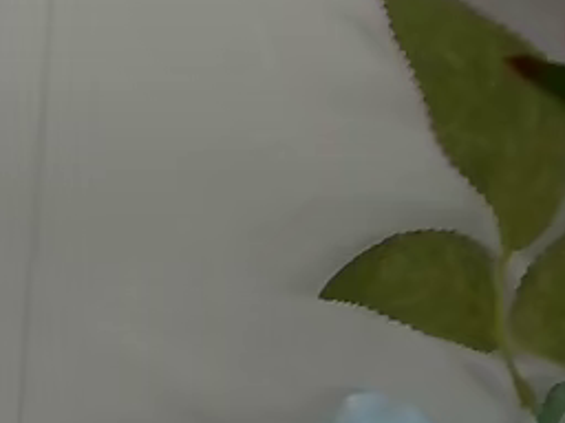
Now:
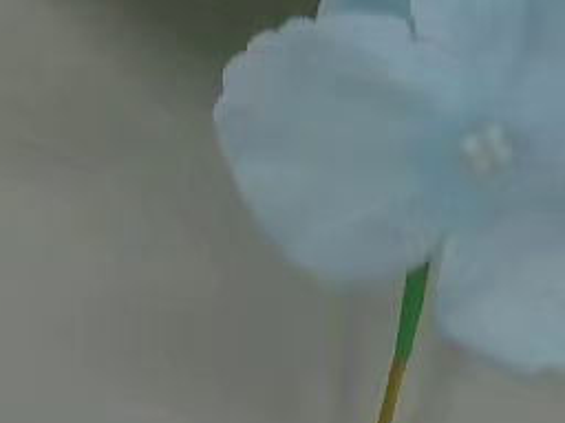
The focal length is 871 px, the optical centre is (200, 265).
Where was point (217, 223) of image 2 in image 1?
[405, 365]
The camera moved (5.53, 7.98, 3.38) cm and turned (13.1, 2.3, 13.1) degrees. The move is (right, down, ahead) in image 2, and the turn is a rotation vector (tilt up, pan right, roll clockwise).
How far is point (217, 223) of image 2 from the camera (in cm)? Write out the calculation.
Same point in image 1: (405, 365)
Lens distortion: small
Without the rotation = (405, 365) rotated by (-13.1, -2.3, -13.1) degrees = (419, 524)
Disparity in y = 524 - 223 = 301 px
Pixels from centre = 524 - 265 = 259 px
Depth = (focal length × move down - pixels from centre × move ahead) / disparity = (871 × 7.98 - 259 × 3.38) / 301 = (6950.58 - 875.42) / 301 = 6075.16 / 301 = 20.2 cm
